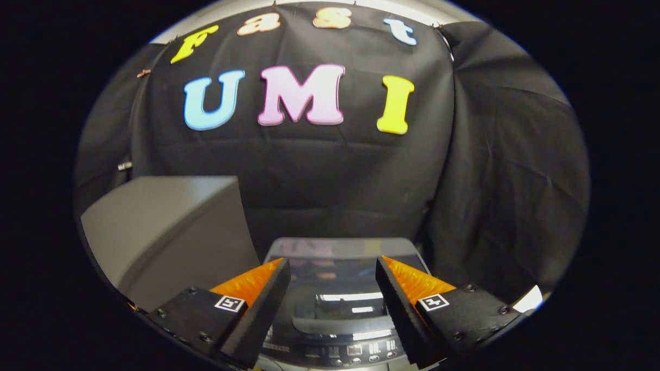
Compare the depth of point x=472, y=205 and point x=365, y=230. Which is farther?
Point x=365, y=230.

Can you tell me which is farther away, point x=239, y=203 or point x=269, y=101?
Point x=269, y=101.

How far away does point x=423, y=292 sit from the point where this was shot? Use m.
About 0.076m.

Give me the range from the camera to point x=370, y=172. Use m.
About 0.810m.

